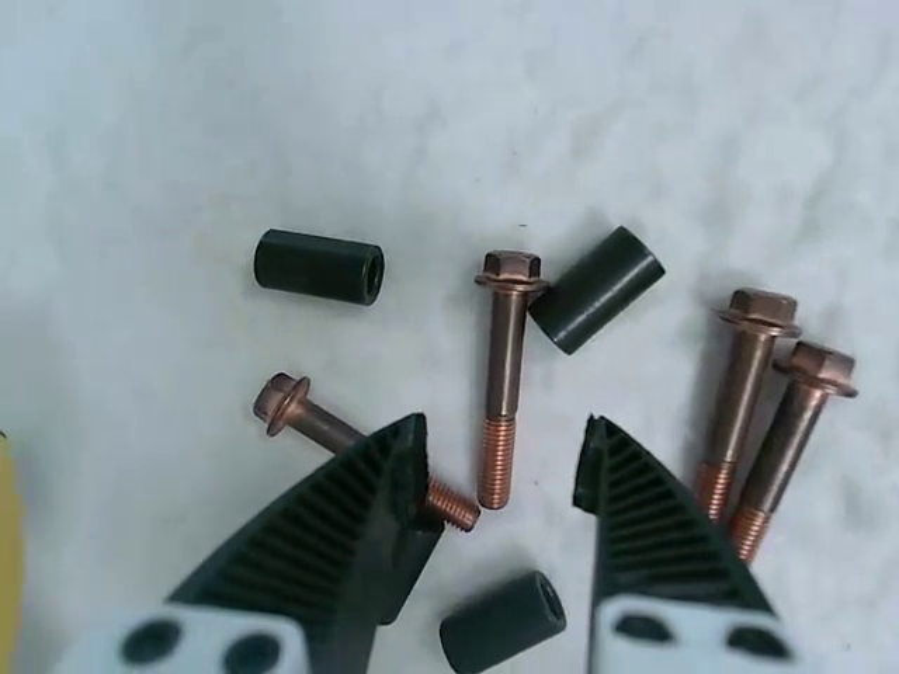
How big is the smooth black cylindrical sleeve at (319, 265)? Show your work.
Real span ≈ 3.7 cm
Opposite edges: (254, 254), (382, 277)
Span in pixels = √((382 - 254)² + (277 - 254)²) = 130 px
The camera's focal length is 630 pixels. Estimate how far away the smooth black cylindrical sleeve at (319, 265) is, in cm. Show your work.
Distance = focal length × real span / span in pixels = 630 × 3.7 / 130 = 17.9 cm
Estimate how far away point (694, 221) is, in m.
0.173
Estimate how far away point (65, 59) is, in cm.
20.2
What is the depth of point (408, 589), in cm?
18.8
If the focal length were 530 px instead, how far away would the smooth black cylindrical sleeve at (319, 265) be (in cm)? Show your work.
Distance = focal length × real span / span in pixels = 530 × 3.7 / 130 = 15.1 cm
